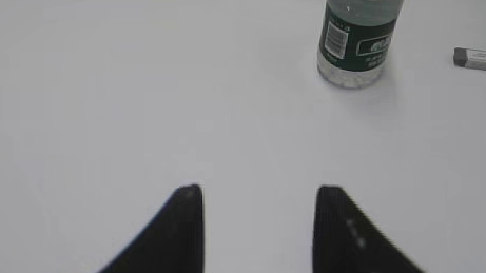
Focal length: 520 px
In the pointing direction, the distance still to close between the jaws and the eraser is 347 millimetres.
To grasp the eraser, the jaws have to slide right.
